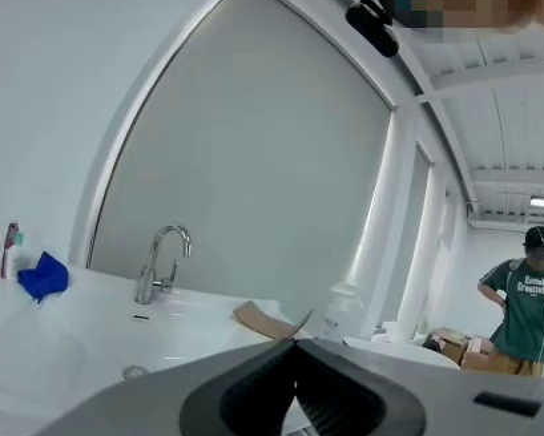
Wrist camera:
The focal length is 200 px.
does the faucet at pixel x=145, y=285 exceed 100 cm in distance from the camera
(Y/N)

N.

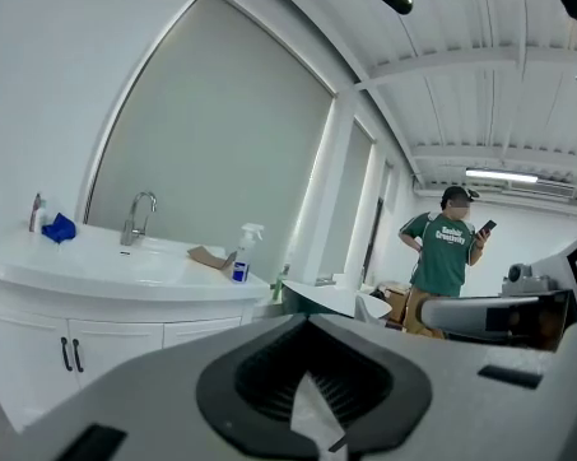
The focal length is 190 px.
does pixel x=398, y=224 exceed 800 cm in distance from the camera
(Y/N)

N.

